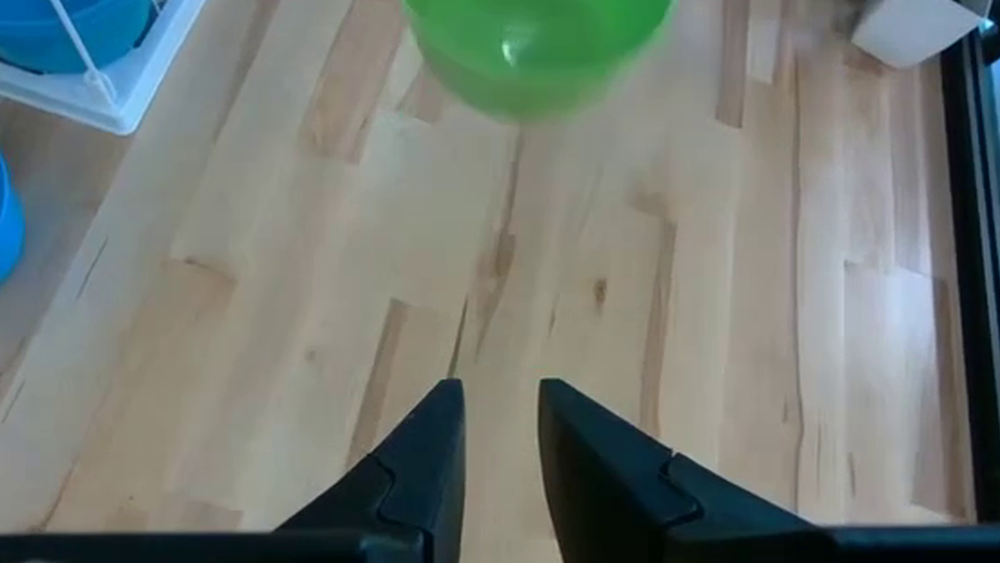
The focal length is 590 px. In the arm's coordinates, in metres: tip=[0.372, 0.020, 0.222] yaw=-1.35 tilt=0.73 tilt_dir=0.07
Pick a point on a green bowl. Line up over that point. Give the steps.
Green bowl: at (527, 48)
Where the gripper would land: (420, 492)
Offset right in the picture ≈ 0.035 m
Offset up in the picture ≈ 0.193 m
Picture right, in the arm's axes = (cos(yaw), sin(yaw)) = (cos(-1.35), sin(-1.35)) = (0.219, -0.976)
Picture up, in the arm's axes = (-sin(yaw), cos(yaw)) = (0.976, 0.219)
Move = offset right * picture right + offset up * picture up = 0.035 * (0.219, -0.976) + 0.193 * (0.976, 0.219) = (0.196, 0.008) m
New position = tip + move = (0.372, 0.020) + (0.196, 0.008) = (0.568, 0.028) m
Distance to move = sqrt(0.196^2 + 0.008^2) = 0.196 m
Already lined up (within 0.02 m)? 0.196 >= 0.02, so no
